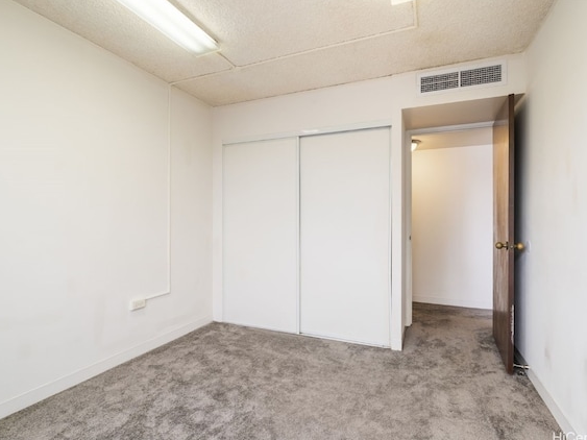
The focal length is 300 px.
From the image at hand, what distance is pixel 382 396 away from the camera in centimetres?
200

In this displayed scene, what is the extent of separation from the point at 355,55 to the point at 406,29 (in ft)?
1.49

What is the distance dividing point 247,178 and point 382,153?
1.52m

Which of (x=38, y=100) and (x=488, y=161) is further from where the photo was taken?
(x=488, y=161)

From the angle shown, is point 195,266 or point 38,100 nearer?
point 38,100

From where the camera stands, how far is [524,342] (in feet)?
7.43

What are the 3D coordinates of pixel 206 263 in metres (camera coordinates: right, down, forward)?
(-1.01, 0.51, 3.55)

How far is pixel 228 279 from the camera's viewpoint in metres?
3.58

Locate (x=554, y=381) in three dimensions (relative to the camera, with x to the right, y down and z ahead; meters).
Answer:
(1.58, 0.98, 1.75)

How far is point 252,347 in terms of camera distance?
286cm

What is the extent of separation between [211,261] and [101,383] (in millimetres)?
1594

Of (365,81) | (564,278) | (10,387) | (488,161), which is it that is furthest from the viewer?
(488,161)

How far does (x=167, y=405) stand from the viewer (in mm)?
1976

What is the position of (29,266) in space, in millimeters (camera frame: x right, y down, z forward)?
(-1711, 302, 2012)

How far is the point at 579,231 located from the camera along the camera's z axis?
1484 millimetres

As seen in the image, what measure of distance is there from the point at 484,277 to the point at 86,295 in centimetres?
460

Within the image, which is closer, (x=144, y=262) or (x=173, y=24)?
(x=173, y=24)

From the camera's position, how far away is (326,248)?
3.11 meters

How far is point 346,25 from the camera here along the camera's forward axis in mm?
2070

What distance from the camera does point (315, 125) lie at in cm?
309

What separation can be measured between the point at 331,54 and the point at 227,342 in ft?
9.16

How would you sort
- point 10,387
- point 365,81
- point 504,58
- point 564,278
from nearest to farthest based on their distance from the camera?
1. point 564,278
2. point 10,387
3. point 504,58
4. point 365,81

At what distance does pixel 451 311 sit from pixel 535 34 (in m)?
3.18
